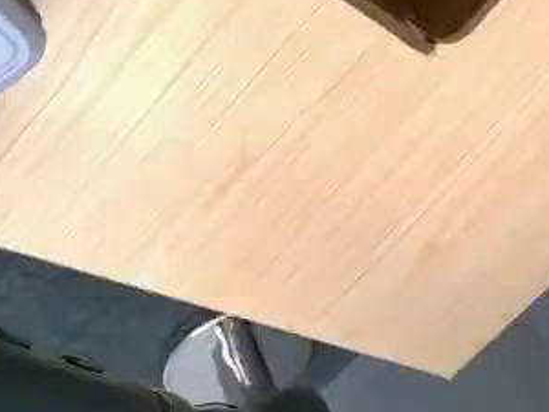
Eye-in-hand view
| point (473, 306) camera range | 561 millimetres |
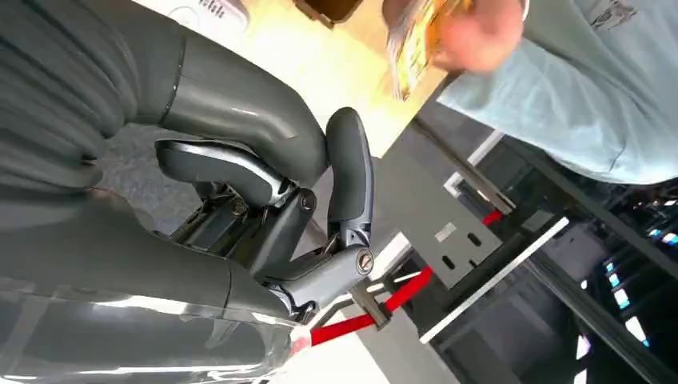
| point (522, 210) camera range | 1092 millimetres |
